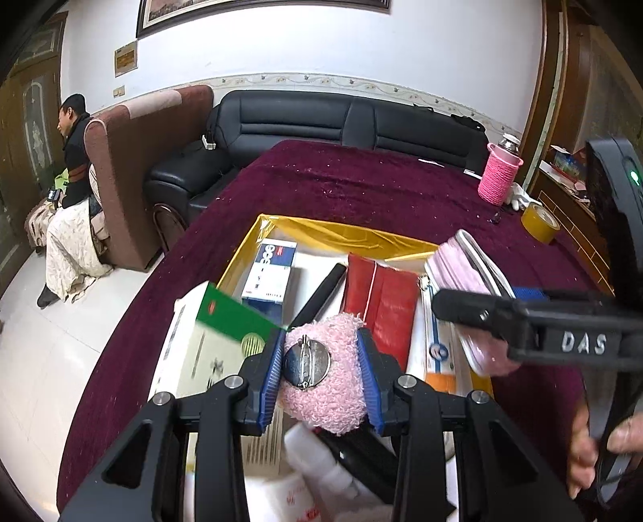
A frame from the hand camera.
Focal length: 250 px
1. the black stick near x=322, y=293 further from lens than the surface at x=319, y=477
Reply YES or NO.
YES.
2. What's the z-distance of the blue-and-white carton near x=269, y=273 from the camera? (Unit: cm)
Around 21.0 cm.
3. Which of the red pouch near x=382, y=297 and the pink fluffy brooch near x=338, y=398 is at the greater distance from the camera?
The red pouch is the farther one.
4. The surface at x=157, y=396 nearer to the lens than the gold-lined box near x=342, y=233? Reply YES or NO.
YES.
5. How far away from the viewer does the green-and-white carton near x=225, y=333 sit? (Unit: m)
Maybe 0.126 m.
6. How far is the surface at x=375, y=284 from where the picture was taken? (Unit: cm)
It's about 23.1 cm away.
